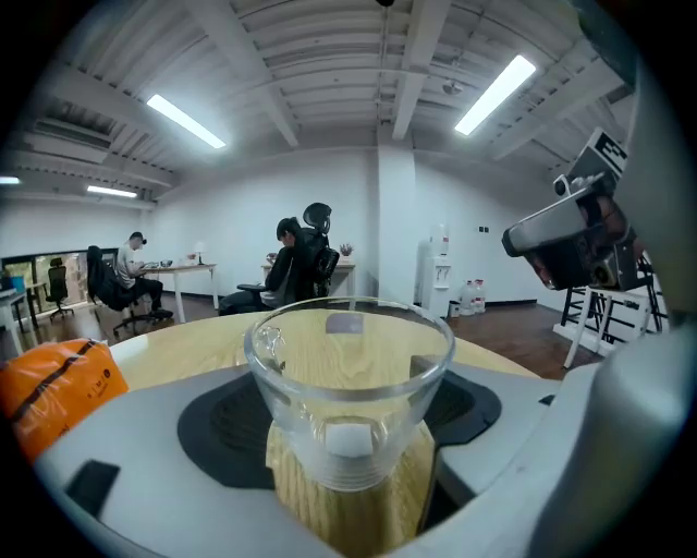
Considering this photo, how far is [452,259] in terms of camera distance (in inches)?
91.74

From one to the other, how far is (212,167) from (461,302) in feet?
16.800

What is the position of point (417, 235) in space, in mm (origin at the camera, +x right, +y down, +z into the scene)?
(1030, -621, 2318)

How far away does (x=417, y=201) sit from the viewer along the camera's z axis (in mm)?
2239

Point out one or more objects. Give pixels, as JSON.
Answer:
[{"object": "clear drinking glass", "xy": [349, 360]}]

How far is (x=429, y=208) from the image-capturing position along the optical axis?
224.3 centimetres

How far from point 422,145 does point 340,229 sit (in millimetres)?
1901

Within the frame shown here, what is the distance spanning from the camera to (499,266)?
7.480 ft

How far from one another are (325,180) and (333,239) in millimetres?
944

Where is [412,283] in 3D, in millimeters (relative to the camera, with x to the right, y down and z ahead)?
(950, 96, 2369)

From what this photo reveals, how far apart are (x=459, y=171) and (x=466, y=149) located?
1.627 feet

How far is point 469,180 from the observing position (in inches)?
83.17

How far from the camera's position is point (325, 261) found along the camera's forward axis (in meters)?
1.082

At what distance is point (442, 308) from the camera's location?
2070 mm

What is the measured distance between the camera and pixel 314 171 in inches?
91.15
